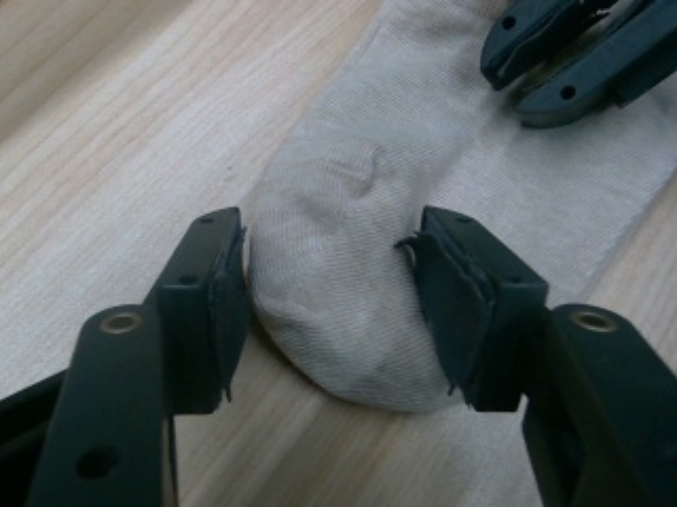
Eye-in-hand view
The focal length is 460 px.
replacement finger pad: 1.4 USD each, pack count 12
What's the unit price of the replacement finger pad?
The replacement finger pad costs 1.4 USD each.
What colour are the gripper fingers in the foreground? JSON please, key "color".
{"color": "black"}
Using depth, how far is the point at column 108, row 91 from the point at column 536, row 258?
119 mm
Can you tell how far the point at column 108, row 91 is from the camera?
123 mm
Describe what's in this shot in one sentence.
A dark gripper has its jaws on either side of the rounded end of a light grey-beige knit fabric item lying on a pale wood-grain surface, with the tips of another dark gripper at the top right.
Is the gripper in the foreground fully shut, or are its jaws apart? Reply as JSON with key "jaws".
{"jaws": "apart"}
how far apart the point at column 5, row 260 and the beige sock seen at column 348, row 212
82 mm
